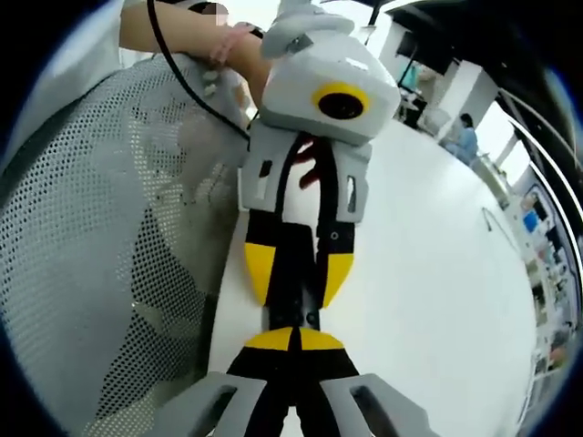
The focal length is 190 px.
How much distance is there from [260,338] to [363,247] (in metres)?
0.15

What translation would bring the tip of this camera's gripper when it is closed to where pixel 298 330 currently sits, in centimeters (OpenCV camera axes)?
(-0.8, 0.2, -2.3)

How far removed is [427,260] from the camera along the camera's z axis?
206mm

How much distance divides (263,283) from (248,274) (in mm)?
31

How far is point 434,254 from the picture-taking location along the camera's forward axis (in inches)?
8.49

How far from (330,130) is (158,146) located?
122 millimetres

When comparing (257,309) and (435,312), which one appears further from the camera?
(435,312)

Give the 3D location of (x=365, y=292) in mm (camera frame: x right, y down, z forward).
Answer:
(69, 55, 166)

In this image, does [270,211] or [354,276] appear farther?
[354,276]

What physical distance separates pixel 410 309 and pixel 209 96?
293 mm

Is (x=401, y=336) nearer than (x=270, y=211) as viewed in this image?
No

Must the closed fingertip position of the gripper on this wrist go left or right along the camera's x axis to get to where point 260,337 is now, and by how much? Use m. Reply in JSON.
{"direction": "left", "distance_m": 0.027}

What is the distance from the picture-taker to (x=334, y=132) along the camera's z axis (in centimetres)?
10.7

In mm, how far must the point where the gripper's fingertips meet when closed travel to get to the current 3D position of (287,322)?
17

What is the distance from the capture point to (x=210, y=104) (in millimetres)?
141

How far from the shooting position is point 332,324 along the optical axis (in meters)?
0.14

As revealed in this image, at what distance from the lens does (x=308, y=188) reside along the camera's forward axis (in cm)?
22.4

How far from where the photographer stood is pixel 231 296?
0.462 ft

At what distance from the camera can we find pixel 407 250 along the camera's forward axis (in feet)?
0.68

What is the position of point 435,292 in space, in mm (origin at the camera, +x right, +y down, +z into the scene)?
(178, 73, 182)

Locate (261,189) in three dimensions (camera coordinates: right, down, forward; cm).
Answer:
(-2.0, -2.9, 12.1)

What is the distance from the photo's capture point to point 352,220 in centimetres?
13.0

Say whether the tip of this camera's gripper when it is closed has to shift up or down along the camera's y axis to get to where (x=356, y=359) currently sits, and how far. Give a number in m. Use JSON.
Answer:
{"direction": "down", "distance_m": 0.050}

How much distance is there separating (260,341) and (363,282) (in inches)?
4.87

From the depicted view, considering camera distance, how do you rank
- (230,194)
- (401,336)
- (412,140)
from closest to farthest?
(401,336)
(230,194)
(412,140)

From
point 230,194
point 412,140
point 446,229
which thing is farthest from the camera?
point 412,140

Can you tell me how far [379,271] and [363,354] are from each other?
8.6cm
